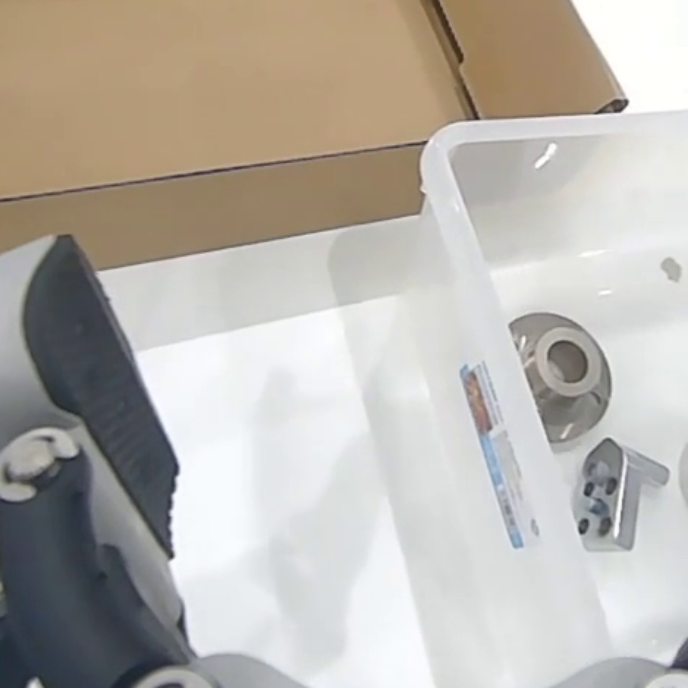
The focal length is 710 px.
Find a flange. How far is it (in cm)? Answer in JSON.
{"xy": [561, 366], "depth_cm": 29.7}
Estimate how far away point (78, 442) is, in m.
0.086
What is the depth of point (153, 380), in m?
0.269
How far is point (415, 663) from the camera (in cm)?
24.7
